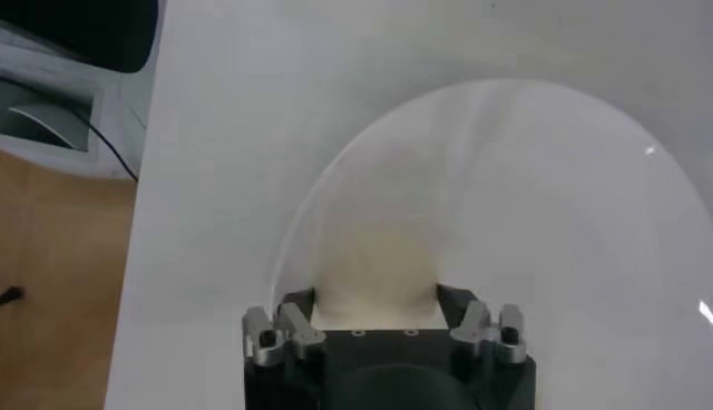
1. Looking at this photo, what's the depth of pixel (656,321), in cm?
Depth: 26.1 centimeters.
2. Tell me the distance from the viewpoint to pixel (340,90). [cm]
The depth is 24.5 centimeters.
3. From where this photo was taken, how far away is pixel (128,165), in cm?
Looks like 72.2 centimeters.
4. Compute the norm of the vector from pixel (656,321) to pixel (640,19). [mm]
I'd say 220 millimeters.
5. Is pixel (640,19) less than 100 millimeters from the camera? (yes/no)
No.
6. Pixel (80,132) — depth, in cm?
About 70.2 centimeters from the camera.
